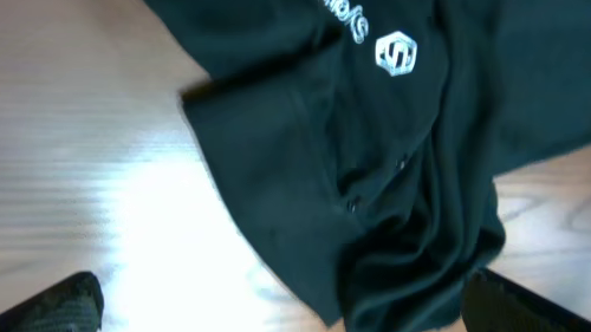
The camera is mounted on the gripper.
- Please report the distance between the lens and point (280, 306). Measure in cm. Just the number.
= 29.7
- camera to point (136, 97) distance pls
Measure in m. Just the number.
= 0.201
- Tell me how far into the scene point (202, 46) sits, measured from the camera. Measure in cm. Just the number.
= 20.2
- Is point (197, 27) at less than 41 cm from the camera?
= yes
